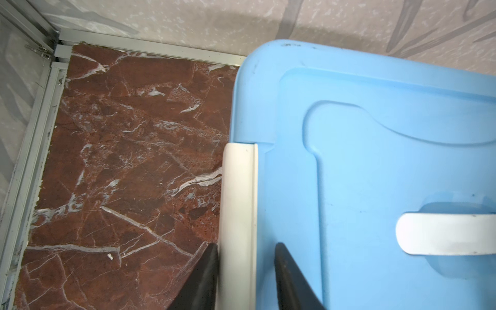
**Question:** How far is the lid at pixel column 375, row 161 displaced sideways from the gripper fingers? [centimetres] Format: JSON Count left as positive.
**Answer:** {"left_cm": -8.8}

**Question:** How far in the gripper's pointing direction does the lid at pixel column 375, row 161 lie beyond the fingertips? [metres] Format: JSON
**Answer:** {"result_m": 0.041}

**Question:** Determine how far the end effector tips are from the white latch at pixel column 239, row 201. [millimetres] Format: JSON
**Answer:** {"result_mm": 27}

